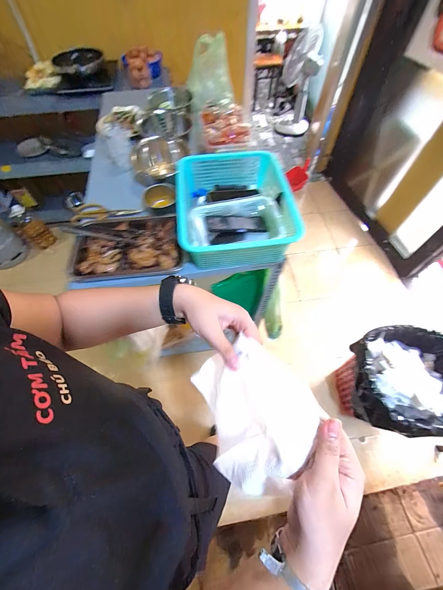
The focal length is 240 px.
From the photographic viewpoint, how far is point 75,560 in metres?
0.163

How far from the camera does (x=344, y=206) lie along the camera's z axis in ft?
7.044

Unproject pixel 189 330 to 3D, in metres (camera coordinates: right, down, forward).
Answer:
(-0.165, 0.183, 1.196)

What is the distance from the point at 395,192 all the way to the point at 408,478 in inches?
66.60

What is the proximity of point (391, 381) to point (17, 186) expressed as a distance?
2.611 metres

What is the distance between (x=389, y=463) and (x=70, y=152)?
2534mm

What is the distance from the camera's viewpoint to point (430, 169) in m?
1.485

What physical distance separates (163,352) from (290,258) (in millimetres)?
1146

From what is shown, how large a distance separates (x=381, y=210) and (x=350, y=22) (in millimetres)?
1269

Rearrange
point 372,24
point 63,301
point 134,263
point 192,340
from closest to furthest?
point 63,301 → point 134,263 → point 192,340 → point 372,24

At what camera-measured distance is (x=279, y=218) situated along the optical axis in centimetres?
63.3

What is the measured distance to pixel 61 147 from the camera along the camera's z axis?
1.524 metres

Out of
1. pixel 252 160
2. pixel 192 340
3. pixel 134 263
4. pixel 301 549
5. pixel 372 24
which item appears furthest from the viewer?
pixel 372 24

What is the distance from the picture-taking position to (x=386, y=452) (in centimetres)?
116.6

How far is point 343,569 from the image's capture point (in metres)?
0.957

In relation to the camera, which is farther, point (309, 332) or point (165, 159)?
point (309, 332)

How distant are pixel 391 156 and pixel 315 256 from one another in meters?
0.838

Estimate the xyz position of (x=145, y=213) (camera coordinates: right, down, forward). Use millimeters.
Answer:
(-230, -244, 717)

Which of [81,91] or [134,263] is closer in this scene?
[134,263]

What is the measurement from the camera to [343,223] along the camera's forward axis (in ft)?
6.879

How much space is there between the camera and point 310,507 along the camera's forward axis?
21.1 centimetres

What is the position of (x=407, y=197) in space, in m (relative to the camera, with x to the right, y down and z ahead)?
(1.273, -0.664, 1.636)
